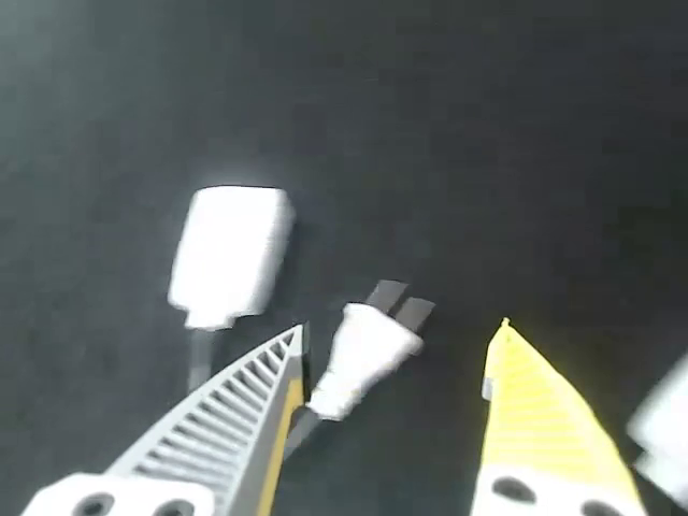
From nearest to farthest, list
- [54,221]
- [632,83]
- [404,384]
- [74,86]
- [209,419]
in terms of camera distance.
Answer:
1. [209,419]
2. [404,384]
3. [632,83]
4. [54,221]
5. [74,86]

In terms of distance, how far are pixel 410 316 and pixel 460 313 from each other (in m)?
0.018

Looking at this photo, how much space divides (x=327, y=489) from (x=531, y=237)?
11.7 centimetres

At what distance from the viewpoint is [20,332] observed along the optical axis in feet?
0.707

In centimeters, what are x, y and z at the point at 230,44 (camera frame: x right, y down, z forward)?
(-5.1, -10.4, 24.7)

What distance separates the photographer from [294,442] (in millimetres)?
177

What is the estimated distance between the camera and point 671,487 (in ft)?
0.490

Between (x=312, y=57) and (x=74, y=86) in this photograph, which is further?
(x=74, y=86)

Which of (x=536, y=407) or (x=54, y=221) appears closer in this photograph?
(x=536, y=407)

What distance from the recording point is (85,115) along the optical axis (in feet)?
0.823

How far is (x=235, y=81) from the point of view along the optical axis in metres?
0.238

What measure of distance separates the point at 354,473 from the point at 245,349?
6.1cm

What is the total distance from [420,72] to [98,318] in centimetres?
17.7

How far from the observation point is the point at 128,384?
0.647ft

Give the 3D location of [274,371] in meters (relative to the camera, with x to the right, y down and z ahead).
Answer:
(-0.013, 0.027, 0.111)

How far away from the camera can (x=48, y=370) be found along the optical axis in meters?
0.207

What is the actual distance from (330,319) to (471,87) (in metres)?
0.116

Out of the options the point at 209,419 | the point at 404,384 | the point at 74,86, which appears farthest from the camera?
the point at 74,86

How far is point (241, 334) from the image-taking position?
194mm

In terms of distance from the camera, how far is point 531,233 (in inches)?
7.26

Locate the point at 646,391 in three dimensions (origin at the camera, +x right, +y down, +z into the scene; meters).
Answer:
(0.103, 0.046, 0.160)

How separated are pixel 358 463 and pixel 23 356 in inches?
5.94

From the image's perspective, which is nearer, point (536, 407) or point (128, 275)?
point (536, 407)
